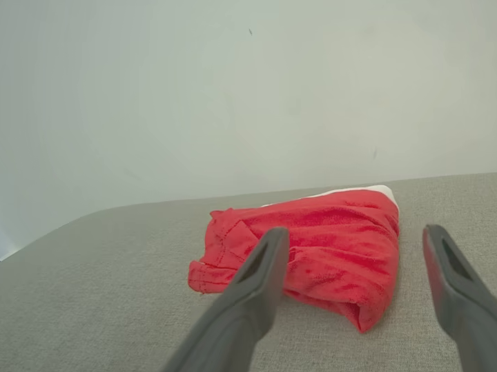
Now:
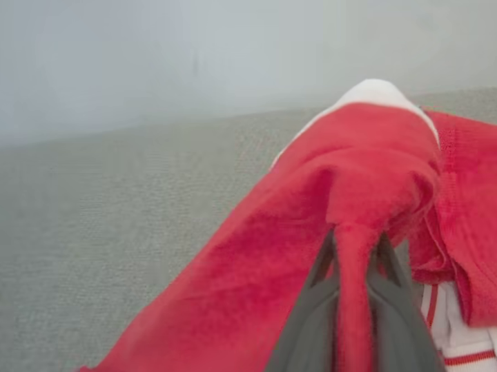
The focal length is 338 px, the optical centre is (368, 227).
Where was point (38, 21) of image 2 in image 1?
[278, 106]
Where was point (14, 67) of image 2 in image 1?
[247, 136]
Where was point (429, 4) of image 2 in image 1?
out of view
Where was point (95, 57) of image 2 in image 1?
[308, 131]
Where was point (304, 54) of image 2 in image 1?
[459, 131]
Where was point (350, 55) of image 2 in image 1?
[493, 132]
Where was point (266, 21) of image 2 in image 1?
[436, 109]
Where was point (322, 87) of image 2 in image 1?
[467, 155]
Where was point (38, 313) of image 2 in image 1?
hidden
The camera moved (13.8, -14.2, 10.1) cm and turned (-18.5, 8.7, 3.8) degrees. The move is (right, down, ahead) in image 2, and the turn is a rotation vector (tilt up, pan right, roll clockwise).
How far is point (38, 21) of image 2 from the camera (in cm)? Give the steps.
Match in image 1: (278, 106)
Lens distortion: too large to triangulate
Depth by eye ≈ 40.4 cm
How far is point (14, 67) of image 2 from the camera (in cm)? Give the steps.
Match in image 1: (247, 136)
Lens distortion: too large to triangulate
Depth by eye ≈ 44.8 cm
